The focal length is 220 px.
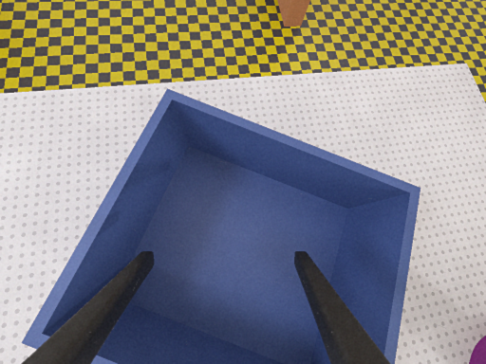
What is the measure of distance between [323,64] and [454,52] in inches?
28.81

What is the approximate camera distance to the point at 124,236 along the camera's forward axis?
0.162 meters

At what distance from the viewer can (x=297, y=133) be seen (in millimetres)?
244

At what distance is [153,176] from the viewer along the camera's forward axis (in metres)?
0.170

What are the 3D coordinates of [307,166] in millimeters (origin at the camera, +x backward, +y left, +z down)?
(-170, -49, -12)

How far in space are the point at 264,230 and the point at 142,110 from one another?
177 millimetres

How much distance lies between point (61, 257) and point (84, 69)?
1031 mm

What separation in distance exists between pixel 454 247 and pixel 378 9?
57.08 inches

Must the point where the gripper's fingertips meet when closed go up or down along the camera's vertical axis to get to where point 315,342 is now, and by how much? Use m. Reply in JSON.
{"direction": "down", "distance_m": 0.099}

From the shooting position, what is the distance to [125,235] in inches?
6.40

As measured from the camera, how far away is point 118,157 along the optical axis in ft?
0.715

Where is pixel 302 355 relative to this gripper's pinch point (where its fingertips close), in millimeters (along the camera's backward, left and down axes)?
(-73, -60, 108)

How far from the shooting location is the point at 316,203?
0.223 metres

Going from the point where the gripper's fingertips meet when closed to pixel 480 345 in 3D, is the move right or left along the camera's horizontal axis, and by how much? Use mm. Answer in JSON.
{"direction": "right", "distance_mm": 227}

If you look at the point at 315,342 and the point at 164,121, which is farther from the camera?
the point at 315,342

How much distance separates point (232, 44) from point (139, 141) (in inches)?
42.04

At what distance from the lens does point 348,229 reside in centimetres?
20.8

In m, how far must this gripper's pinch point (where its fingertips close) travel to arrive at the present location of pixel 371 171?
0.114

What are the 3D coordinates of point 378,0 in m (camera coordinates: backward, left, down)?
(-1.191, -0.732, -0.977)

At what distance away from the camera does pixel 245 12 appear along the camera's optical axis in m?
1.078

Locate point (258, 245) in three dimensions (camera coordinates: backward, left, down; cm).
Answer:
(-20.6, -1.5, 6.0)

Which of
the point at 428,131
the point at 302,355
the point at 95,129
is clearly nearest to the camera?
the point at 302,355

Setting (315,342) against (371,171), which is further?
(315,342)

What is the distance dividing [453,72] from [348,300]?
1.074 feet

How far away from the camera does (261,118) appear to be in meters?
0.245

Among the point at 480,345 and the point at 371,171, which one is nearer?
the point at 371,171

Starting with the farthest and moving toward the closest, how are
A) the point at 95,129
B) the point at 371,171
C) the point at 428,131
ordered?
the point at 428,131 → the point at 95,129 → the point at 371,171
